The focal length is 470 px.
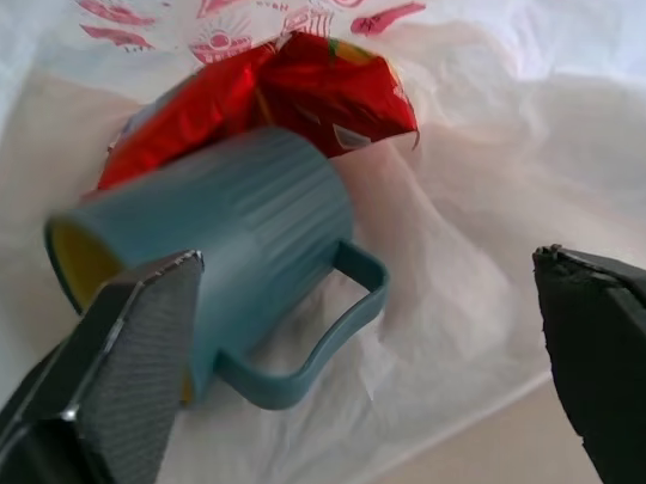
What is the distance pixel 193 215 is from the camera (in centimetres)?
16.4

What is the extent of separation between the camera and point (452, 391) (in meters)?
0.17

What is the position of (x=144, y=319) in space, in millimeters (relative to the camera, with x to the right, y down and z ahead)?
(-28, 12, 74)

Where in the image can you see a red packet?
[262, 90]

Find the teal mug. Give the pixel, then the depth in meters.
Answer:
(233, 257), 0.161 meters

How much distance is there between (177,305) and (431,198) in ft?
0.54

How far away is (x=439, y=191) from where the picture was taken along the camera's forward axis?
0.758 feet

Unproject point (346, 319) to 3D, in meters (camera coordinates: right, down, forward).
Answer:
(0.009, 0.028, 0.174)

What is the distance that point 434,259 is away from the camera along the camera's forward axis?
21.3cm

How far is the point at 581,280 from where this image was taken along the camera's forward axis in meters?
0.08

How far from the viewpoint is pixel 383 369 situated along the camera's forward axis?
183mm

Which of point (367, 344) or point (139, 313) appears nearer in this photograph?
point (139, 313)

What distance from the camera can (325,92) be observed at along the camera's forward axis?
0.21 meters

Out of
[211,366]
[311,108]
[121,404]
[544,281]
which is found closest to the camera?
[121,404]

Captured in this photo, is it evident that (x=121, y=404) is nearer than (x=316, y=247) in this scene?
Yes

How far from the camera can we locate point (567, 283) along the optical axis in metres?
0.09

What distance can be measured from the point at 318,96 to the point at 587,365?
16.1cm

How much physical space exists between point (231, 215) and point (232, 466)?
8.7cm
